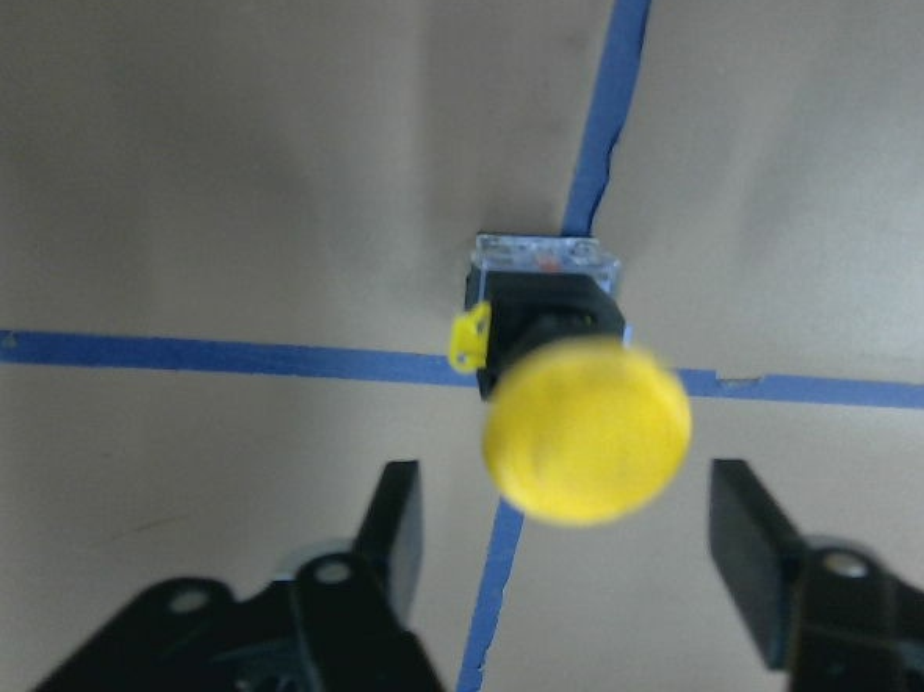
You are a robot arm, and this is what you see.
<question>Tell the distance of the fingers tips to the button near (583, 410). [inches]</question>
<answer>About 1.5 inches straight-line.</answer>
